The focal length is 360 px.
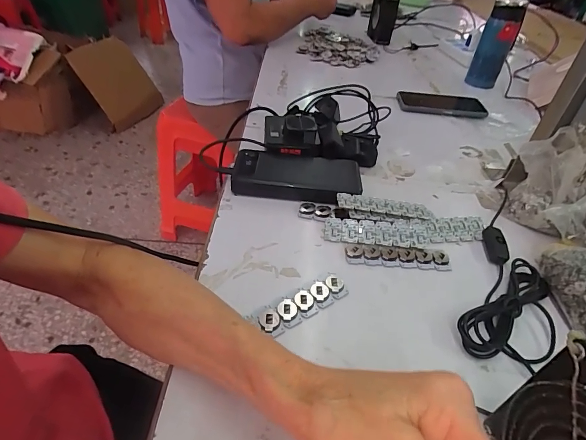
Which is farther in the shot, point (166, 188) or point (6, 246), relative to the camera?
point (166, 188)

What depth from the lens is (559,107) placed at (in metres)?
0.454

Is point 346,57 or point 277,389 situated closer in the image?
point 277,389

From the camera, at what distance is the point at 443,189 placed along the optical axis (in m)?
0.486

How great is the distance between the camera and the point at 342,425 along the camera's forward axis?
0.510ft

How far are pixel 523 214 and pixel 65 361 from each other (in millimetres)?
553

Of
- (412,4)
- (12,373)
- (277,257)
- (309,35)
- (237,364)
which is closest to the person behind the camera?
(237,364)

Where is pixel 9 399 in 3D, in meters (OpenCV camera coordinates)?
(-0.204, 0.129, 0.261)

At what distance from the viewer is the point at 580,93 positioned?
1.410ft

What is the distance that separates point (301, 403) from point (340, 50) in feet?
2.952

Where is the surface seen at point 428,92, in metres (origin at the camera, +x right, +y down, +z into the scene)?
(0.276, -0.260, 0.740)

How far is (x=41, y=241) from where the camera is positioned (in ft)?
0.803

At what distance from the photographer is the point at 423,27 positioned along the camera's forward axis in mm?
1324

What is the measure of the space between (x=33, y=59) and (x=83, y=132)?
441mm

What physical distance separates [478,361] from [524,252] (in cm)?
15.4

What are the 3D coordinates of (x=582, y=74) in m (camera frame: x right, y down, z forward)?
(0.337, -0.169, 0.422)

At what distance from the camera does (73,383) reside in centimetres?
38.2

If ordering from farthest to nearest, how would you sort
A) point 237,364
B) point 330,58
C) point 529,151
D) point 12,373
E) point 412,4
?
point 412,4
point 330,58
point 529,151
point 12,373
point 237,364

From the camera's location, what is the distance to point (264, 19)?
86.1 centimetres

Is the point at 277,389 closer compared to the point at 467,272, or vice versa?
the point at 277,389

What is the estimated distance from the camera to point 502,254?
0.375m

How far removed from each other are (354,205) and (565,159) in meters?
0.235

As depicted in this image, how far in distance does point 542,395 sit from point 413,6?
1847mm
